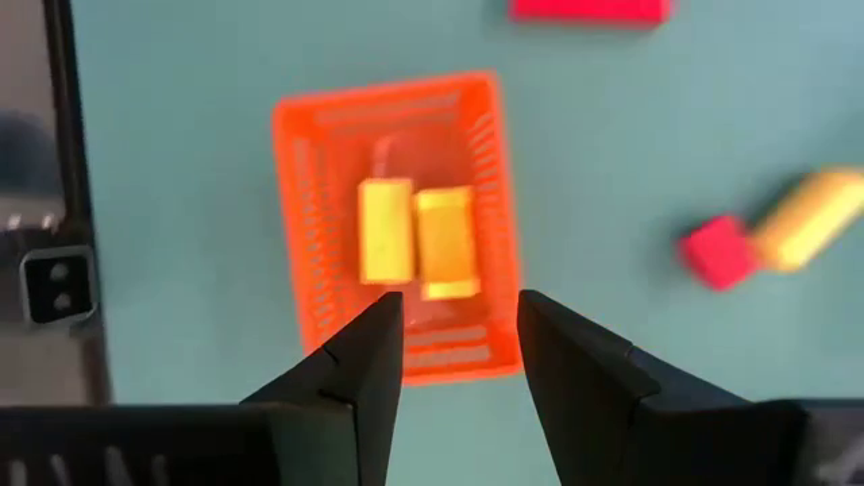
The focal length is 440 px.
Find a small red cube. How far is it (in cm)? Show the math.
Pixel: (716, 253)
Edge pixels: (702, 223), (734, 287)
Span in pixels = sqrt((734 - 702)^2 + (287 - 223)^2) = 72 px
Actual span: about 4.2 cm
Depth = focal length * actual span / span in pixels = 440 * 4.2 / 72 = 25.7 cm
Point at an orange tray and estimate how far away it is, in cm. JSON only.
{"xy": [316, 223], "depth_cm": 24.9}
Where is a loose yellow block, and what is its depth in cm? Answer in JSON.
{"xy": [810, 218], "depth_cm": 24.2}
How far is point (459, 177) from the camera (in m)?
0.27
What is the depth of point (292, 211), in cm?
22.1
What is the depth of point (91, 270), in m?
0.27
